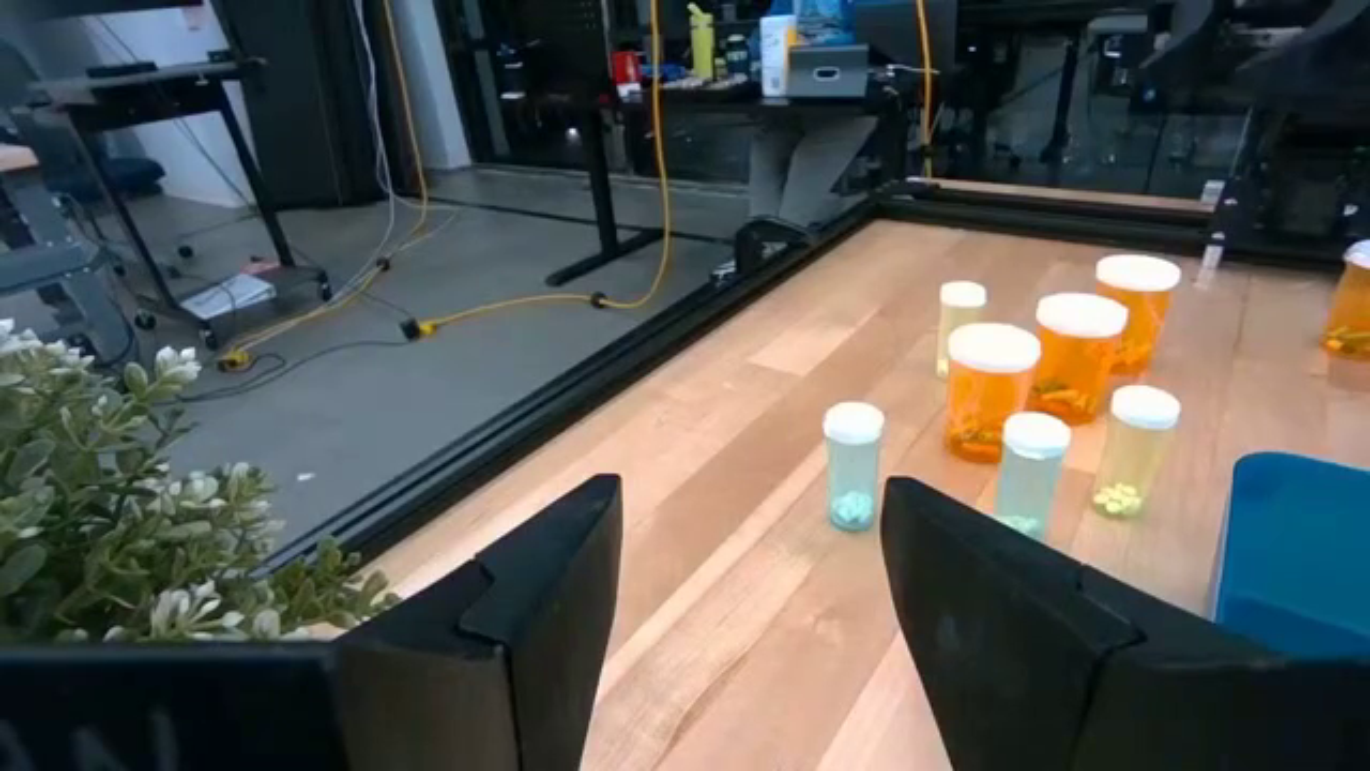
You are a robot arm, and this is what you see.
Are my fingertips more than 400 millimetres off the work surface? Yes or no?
No.

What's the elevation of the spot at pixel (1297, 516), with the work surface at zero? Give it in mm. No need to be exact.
49 millimetres.

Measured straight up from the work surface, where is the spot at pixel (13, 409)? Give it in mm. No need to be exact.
172 millimetres.

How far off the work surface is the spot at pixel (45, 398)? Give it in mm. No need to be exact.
173 millimetres.

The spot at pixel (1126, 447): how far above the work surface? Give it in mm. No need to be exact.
42 millimetres.

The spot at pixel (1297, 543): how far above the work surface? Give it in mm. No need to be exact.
38 millimetres.

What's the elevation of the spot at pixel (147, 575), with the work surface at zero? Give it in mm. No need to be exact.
135 millimetres.

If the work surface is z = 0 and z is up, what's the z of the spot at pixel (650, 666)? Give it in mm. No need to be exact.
0 millimetres.

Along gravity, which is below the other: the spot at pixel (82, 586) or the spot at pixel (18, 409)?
The spot at pixel (82, 586).

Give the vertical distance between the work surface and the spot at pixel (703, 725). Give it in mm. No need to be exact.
0 millimetres.

